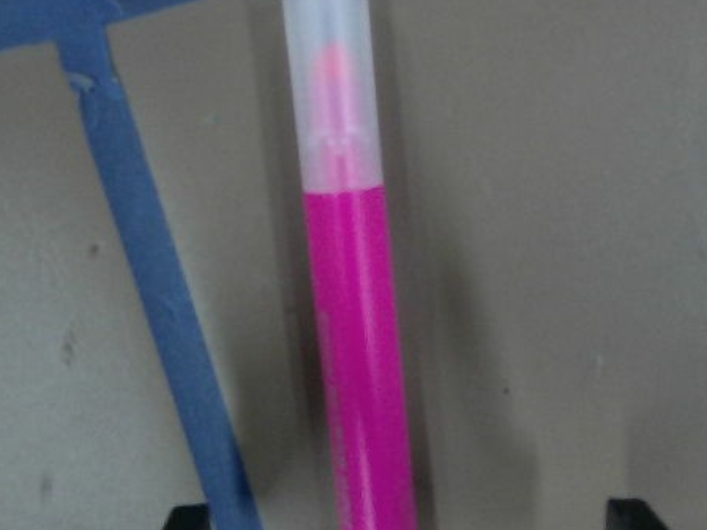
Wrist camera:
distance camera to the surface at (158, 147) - 144 mm.
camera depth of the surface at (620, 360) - 157 mm.
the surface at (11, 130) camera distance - 143 mm.
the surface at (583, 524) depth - 165 mm.
